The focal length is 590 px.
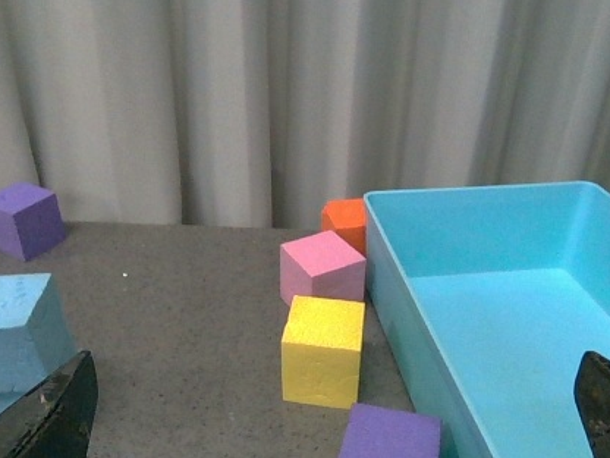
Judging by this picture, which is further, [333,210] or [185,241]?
[185,241]

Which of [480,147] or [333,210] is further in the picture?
[480,147]

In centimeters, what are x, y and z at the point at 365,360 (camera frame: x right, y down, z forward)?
(5.2, 11.4, 51.0)

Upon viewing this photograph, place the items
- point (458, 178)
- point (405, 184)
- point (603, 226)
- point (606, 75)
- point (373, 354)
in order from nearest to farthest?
1. point (373, 354)
2. point (603, 226)
3. point (606, 75)
4. point (458, 178)
5. point (405, 184)

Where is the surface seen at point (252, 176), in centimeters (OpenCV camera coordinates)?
(-6.2, -6.2, 69.2)

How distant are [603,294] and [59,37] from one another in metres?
0.616

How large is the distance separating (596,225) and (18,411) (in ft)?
1.993

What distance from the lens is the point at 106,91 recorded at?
63.0 centimetres

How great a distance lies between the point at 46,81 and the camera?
2.140 ft

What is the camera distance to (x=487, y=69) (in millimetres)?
625

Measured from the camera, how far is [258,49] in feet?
2.027

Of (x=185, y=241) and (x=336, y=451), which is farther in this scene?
(x=185, y=241)

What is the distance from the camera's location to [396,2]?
2.115 feet

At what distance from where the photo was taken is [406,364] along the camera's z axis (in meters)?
0.465

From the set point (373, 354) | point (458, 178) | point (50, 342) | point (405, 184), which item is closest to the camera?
point (50, 342)

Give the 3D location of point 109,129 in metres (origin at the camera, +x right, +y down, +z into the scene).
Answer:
(-0.223, -0.113, 0.655)

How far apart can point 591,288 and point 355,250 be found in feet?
0.811

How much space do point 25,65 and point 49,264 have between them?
8.93 inches

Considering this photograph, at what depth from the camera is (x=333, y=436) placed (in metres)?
0.435

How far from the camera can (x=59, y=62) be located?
0.632 meters

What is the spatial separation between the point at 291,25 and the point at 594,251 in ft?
1.297

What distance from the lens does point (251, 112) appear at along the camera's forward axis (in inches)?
25.52

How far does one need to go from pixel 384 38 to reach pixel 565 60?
19.6 cm
